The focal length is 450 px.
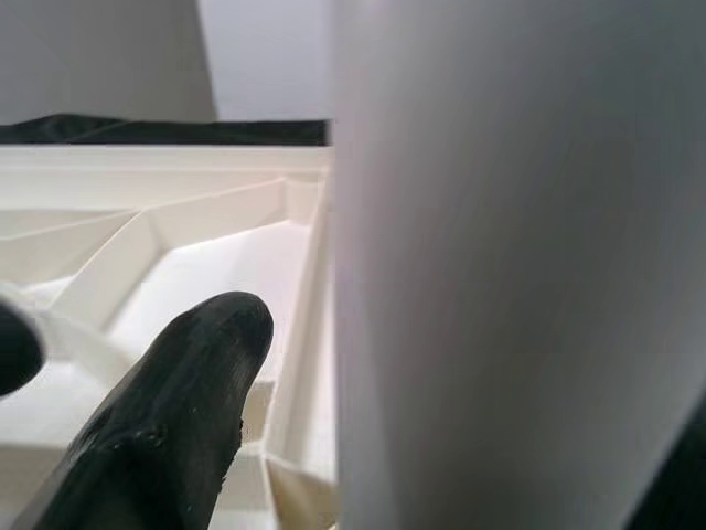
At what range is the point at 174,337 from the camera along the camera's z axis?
2.99 inches

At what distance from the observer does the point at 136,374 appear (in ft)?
0.227

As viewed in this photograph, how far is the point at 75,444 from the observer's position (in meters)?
0.063

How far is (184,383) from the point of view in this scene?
0.066 m

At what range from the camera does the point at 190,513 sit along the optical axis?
6.3 cm

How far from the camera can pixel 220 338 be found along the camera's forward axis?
7.7 centimetres

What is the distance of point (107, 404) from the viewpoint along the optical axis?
66 mm

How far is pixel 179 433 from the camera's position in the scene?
0.061 m
